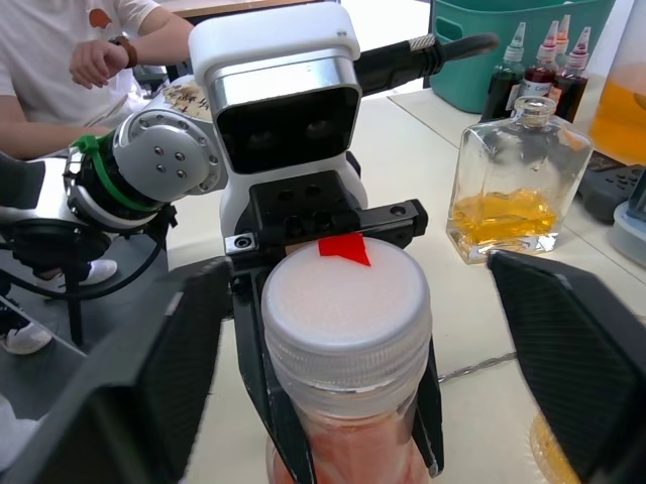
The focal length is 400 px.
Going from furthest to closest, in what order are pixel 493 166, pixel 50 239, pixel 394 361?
pixel 493 166
pixel 50 239
pixel 394 361

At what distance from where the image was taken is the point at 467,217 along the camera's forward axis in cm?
35.7

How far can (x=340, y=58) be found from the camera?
102mm

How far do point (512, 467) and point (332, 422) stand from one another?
0.20 m

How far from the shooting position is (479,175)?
1.068ft

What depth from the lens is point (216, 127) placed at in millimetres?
105

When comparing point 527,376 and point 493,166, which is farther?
point 493,166

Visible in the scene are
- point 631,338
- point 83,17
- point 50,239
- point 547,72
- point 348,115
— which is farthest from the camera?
point 83,17

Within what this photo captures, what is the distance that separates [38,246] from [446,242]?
33.8cm

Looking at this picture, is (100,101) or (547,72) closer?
(547,72)

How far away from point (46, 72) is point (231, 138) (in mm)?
1078

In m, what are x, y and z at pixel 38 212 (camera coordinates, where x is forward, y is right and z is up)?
(0.251, -0.182, 0.016)

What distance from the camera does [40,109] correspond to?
37.44 inches

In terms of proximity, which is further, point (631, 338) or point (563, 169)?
point (563, 169)

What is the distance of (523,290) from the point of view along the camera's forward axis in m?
0.09

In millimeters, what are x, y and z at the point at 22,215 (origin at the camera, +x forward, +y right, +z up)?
(250, -192, 14)

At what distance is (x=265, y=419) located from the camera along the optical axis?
0.11 meters

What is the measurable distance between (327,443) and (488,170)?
0.899 feet

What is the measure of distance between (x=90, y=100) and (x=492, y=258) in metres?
1.15

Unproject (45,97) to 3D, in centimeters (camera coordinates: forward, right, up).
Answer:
(93.2, -65.9, 33.5)

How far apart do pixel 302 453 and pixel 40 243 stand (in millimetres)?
242

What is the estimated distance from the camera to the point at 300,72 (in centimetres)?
10.0

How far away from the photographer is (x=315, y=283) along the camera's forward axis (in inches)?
3.80
